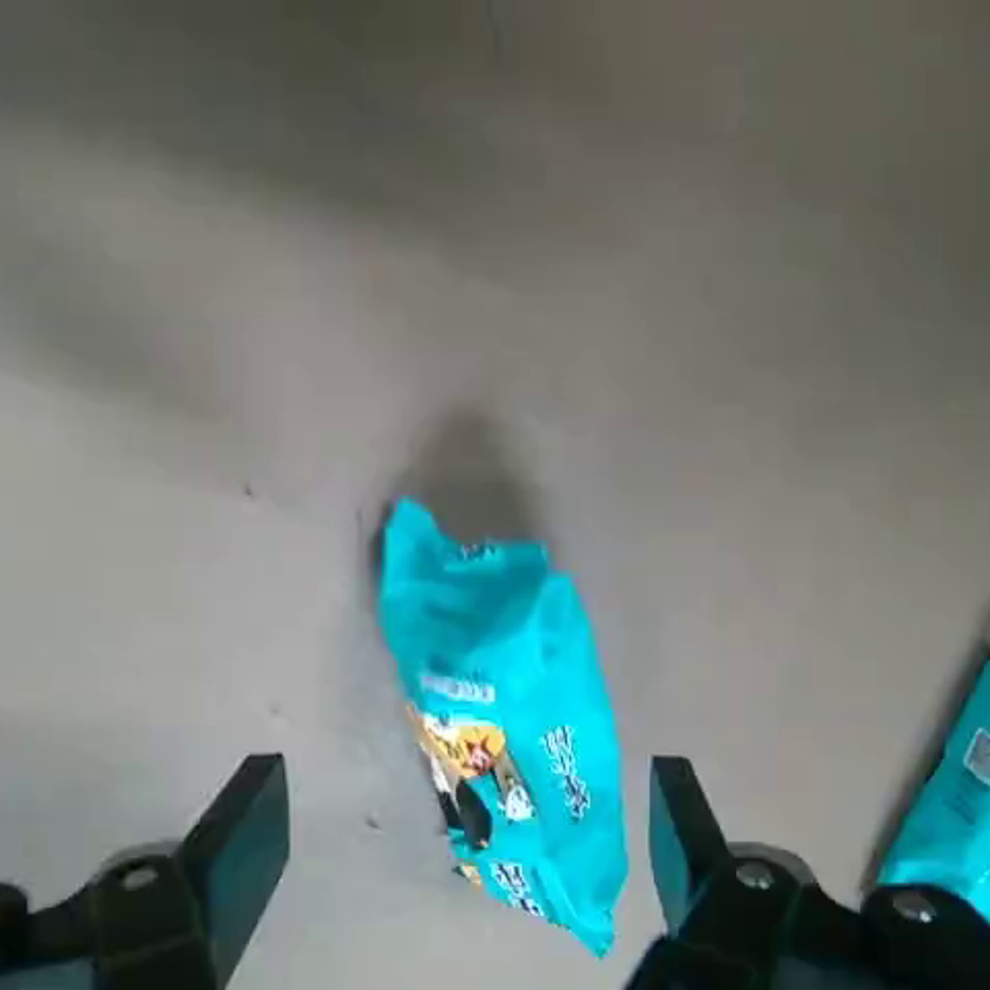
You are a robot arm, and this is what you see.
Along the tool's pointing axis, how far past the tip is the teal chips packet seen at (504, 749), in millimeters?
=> 35 millimeters or so.
